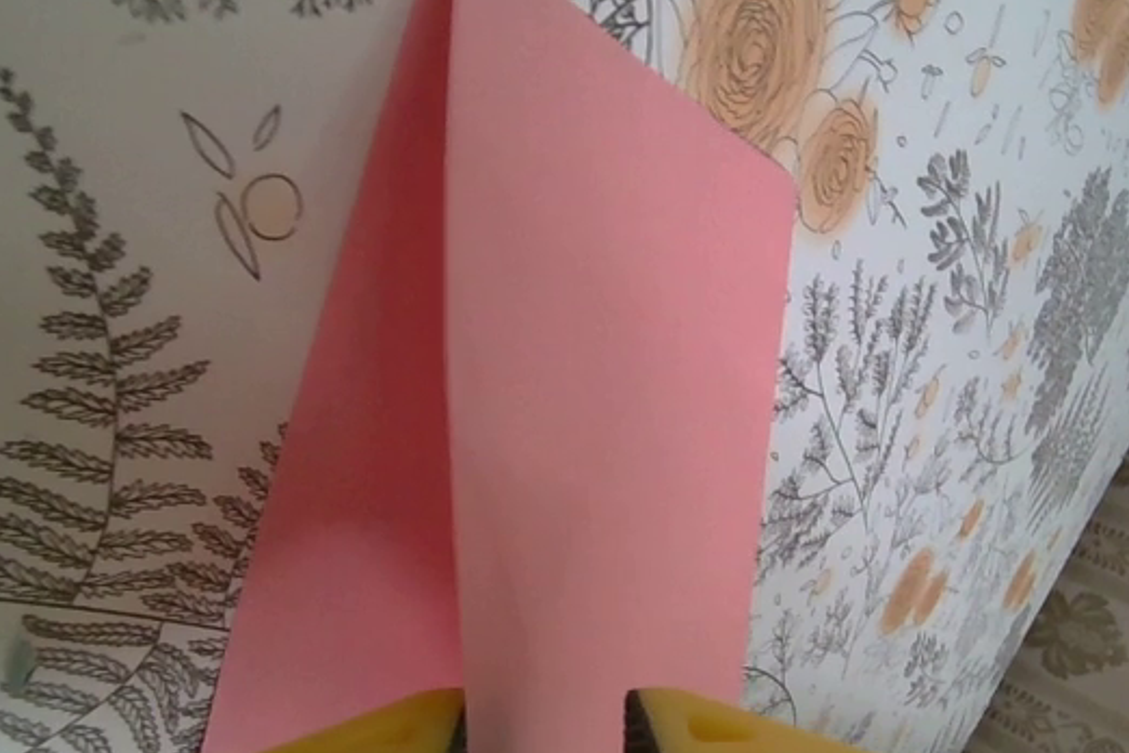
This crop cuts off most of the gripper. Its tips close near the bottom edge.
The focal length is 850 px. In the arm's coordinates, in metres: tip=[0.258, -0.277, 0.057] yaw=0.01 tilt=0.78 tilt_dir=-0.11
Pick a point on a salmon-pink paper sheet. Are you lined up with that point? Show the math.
Salmon-pink paper sheet: at (524, 451)
Going straight down, the gripper lands at: (353, 559)
Gap right in the picture ≈ 0.030 m
Gap up in the picture ≈ 0.005 m
Picture right, in the arm's axes = (cos(yaw), sin(yaw)) = (cos(0.01), sin(0.01)) = (1.000, 0.010)
Picture up, in the arm's axes = (-sin(yaw), cos(yaw)) = (-0.010, 1.000)
Move = gap right · picture right + gap up · picture up = 0.030 · (1.000, 0.010) + 0.005 · (-0.010, 1.000) = (0.030, 0.005) m
Target = tip + move = (0.258, -0.277) + (0.030, 0.005) = (0.288, -0.272) m
Length of the move = √(0.030² + 0.005²) = 0.030 m
Lined up (within 0.02 m)? 0.030 ≥ 0.02, so no
